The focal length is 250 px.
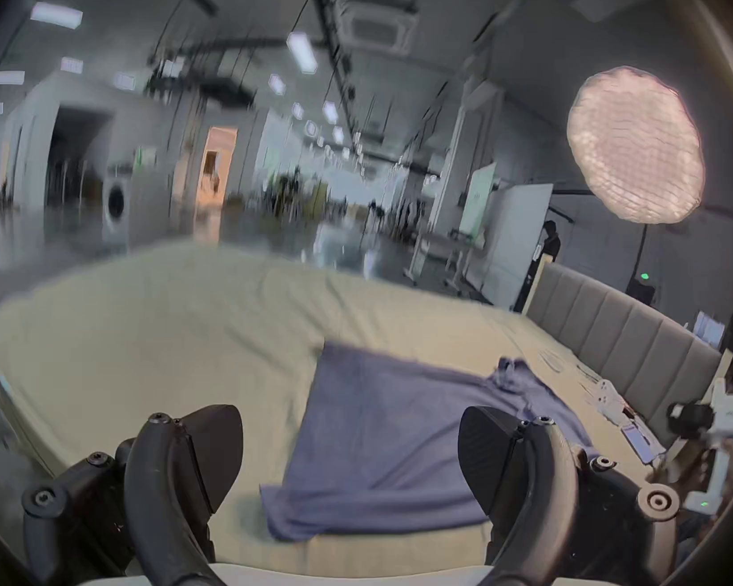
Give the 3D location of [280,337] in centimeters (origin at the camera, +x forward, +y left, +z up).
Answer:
(54.3, 19.3, -10.0)

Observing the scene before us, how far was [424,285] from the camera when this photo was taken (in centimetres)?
348.7

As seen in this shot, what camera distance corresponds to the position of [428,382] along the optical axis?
1.750 ft

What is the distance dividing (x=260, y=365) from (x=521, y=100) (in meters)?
8.193

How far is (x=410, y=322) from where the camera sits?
32.53 inches

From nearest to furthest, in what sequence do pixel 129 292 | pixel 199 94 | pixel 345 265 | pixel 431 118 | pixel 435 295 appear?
pixel 129 292 → pixel 435 295 → pixel 345 265 → pixel 199 94 → pixel 431 118

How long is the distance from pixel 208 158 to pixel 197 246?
7.072 meters

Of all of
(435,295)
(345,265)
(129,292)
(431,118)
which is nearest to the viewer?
(129,292)

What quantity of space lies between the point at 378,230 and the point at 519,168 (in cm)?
498.1

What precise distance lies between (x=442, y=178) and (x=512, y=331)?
587.0 cm

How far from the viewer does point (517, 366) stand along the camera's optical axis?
0.664 m

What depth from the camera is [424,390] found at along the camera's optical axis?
50.1 cm

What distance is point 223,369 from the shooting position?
1.282 ft

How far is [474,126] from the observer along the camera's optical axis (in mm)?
5199

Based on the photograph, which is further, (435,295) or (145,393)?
(435,295)

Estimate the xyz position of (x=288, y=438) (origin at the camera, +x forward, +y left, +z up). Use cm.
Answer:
(31.1, 10.8, -20.7)

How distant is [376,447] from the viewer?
335 millimetres

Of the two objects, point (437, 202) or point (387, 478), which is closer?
point (387, 478)

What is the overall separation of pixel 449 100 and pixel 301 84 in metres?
4.304

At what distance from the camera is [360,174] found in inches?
285.24

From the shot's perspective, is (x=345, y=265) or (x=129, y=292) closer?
(x=129, y=292)

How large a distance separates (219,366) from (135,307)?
317 mm

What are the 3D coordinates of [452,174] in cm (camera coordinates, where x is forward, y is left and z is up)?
(562.6, -215.9, 293.3)
